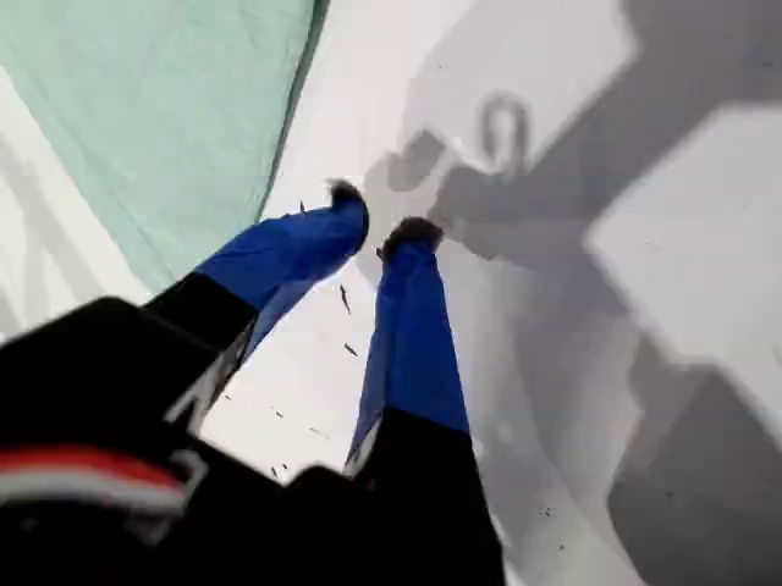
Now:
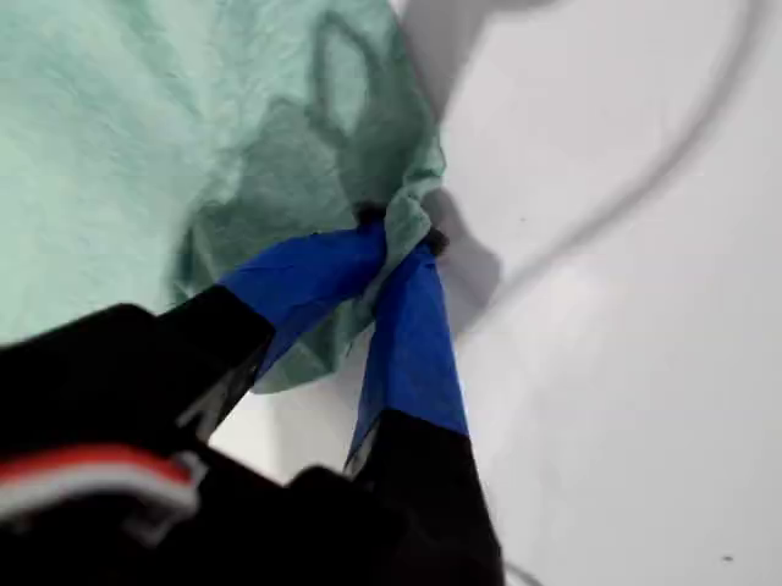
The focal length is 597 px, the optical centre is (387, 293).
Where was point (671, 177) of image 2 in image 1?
out of view
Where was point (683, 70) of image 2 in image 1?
out of view
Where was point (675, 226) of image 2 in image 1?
out of view
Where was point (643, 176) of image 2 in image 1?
out of view
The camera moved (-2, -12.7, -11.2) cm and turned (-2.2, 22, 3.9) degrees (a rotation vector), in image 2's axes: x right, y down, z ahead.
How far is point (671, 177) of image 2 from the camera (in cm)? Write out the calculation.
In image 1: out of view, so can't triangulate
Depth by eye ≈ 14.9 cm
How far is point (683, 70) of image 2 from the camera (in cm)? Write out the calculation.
In image 1: out of view, so can't triangulate
Depth by eye ≈ 13.9 cm
